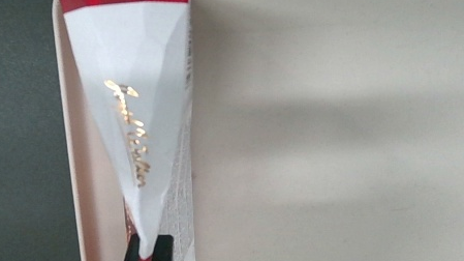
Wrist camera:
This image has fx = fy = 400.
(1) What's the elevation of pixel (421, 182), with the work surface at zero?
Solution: It's 0.0 centimetres up.
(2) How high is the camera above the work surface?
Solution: The camera is at 23.3 centimetres.
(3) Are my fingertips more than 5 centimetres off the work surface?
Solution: Yes.
